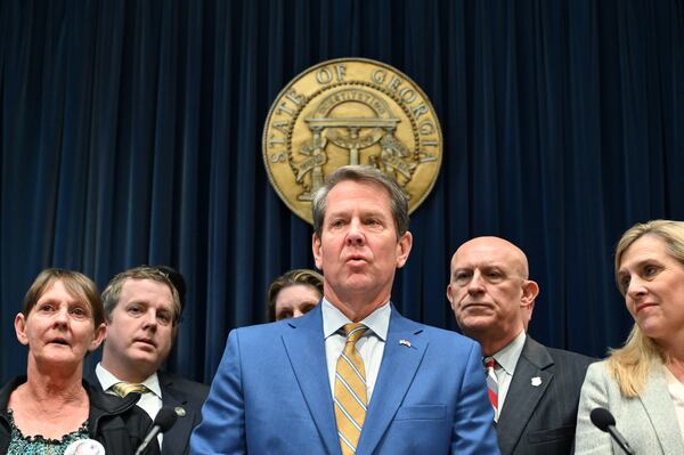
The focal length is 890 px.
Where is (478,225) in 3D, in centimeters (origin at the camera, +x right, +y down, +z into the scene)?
(67, -1, 438)

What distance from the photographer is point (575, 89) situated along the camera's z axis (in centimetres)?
445

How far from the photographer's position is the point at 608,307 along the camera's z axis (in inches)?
167

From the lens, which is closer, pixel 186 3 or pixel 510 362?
pixel 510 362

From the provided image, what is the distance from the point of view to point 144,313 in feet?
11.2

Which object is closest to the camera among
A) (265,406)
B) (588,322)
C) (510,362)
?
(265,406)

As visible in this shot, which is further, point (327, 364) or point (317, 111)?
point (317, 111)

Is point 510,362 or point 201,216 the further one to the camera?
point 201,216

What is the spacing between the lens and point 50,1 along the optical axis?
4.69 metres

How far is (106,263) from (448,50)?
201 cm

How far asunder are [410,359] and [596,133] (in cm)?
258

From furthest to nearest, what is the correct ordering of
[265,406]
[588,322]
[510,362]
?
[588,322] → [510,362] → [265,406]

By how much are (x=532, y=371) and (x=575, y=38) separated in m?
2.18

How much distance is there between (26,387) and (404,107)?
2369 millimetres

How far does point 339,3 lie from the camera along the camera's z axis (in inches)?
181

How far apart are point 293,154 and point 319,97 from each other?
319mm

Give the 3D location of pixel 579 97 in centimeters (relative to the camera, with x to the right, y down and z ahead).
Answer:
(118, -64, 443)

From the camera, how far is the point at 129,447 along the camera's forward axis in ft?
8.66

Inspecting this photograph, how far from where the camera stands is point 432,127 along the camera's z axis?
4406 mm

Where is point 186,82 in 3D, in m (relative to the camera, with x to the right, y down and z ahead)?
(-0.79, -0.73, 4.54)

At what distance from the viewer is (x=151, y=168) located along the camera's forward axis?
4.49m

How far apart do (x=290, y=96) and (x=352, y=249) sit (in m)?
2.33

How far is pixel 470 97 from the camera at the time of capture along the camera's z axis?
14.8ft
